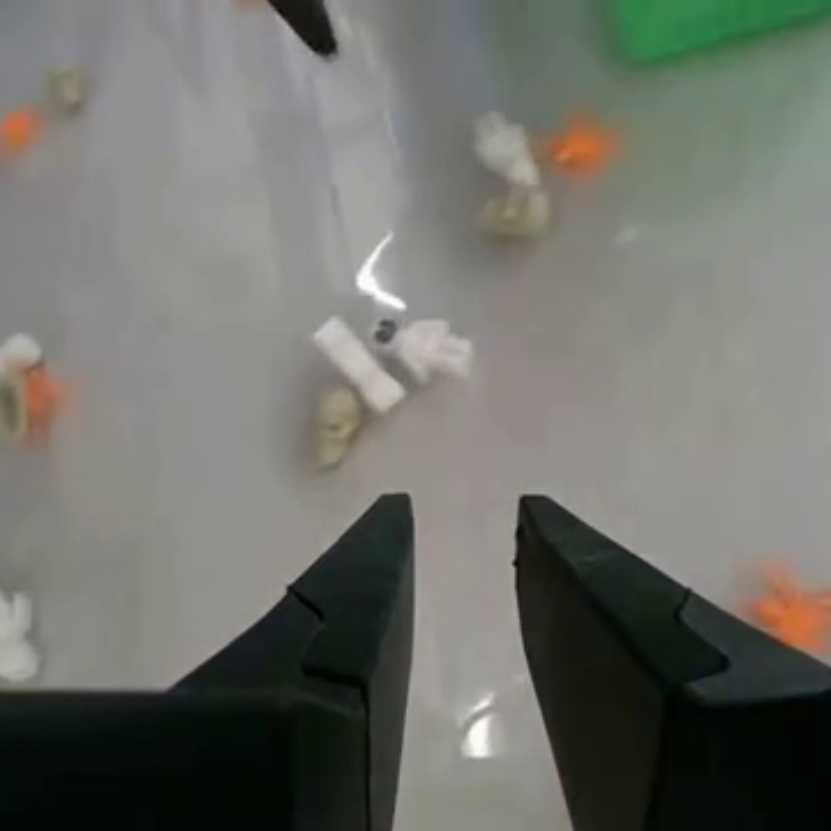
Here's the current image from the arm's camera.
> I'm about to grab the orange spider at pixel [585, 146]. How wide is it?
2.1cm
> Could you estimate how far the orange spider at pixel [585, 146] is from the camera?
26.2cm
